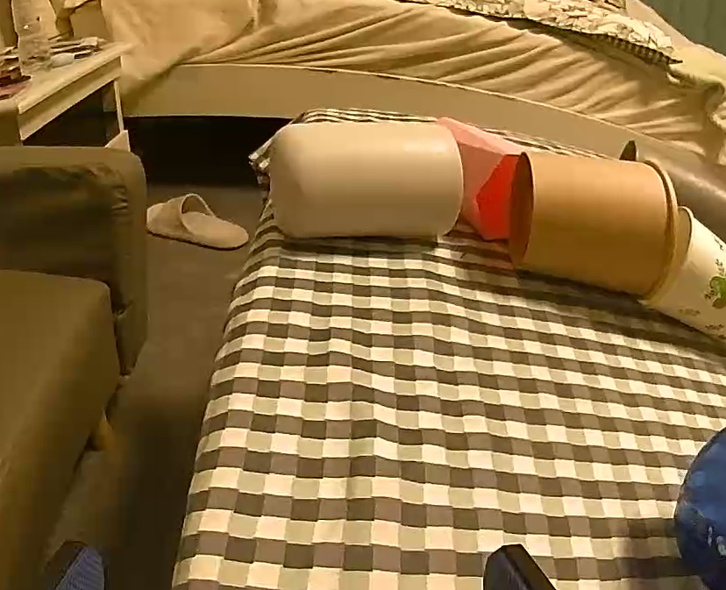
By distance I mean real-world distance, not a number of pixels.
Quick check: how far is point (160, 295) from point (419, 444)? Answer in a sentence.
In the real scene, point (160, 295) and point (419, 444) are separated by 88 cm, point to point.

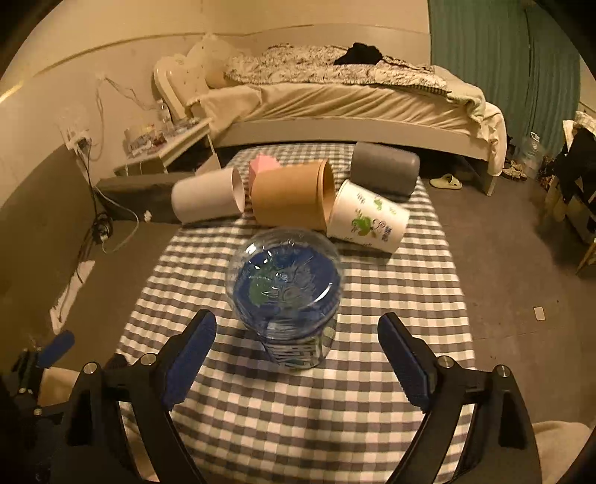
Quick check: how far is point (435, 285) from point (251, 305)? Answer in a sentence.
In the real scene, point (435, 285) and point (251, 305) are separated by 20 cm, point to point.

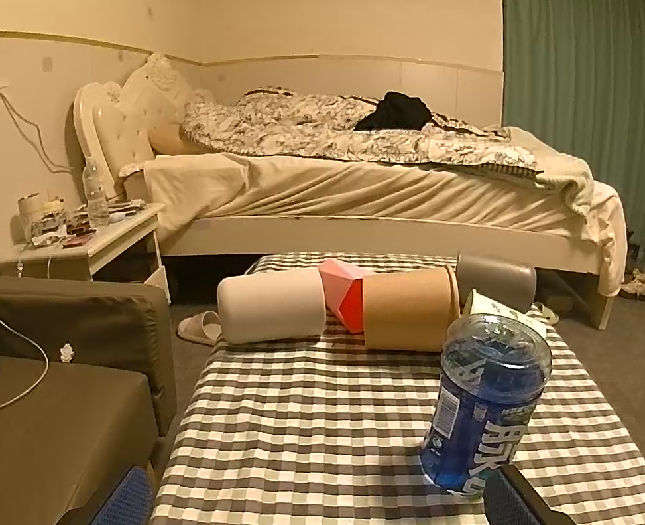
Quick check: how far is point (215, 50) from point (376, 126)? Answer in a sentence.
In the real scene, point (215, 50) and point (376, 126) are separated by 152 cm, point to point.

